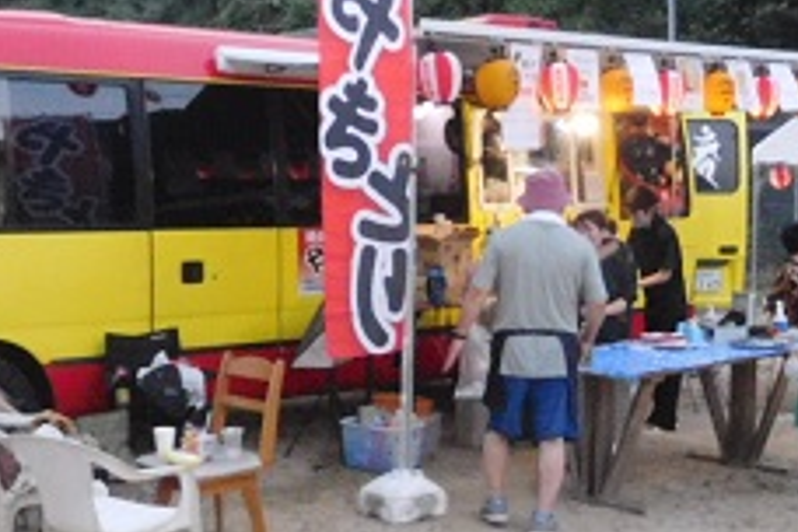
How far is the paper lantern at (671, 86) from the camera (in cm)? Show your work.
Endpoints: (670, 64), (672, 114)
True size ≈ 29.9 cm
Apparent size = sqrt((672 - 670)^2 + (114 - 64)^2) = 50 px
Focal length ≈ 1210 px
Distance = focal length * true size / apparent size = 1210 * 29.9 / 50 = 723.6 cm
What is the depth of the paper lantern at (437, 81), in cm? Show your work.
Endpoints: (440, 50), (440, 104)
True size ≈ 28.2 cm
Apparent size = 104 - 50 = 54 px
Distance = focal length * true size / apparent size = 1210 * 28.2 / 54 = 631.9 cm
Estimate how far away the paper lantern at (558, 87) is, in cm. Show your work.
Endpoints: (560, 59), (560, 115)
True size ≈ 31.0 cm
Apparent size = 115 - 59 = 56 px
Distance = focal length * true size / apparent size = 1210 * 31.0 / 56 = 669.8 cm
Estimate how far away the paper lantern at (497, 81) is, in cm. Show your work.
Endpoints: (497, 57), (497, 110)
True size ≈ 28.6 cm
Apparent size = 110 - 57 = 53 px
Distance = focal length * true size / apparent size = 1210 * 28.6 / 53 = 652.9 cm
